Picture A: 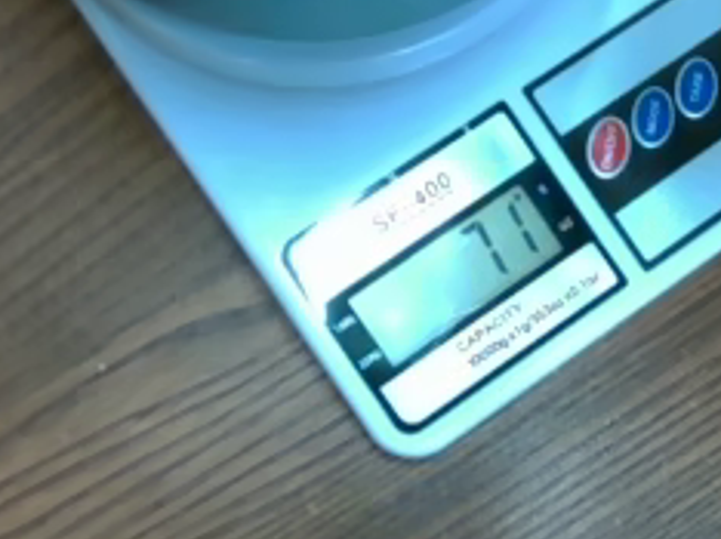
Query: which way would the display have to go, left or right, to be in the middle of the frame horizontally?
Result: left
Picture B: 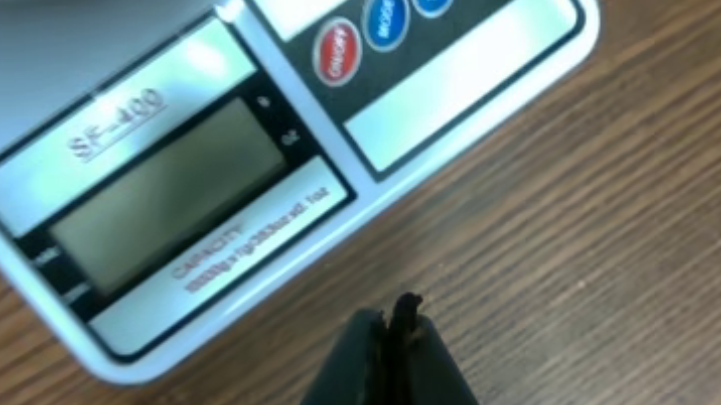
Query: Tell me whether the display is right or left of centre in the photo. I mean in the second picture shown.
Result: left
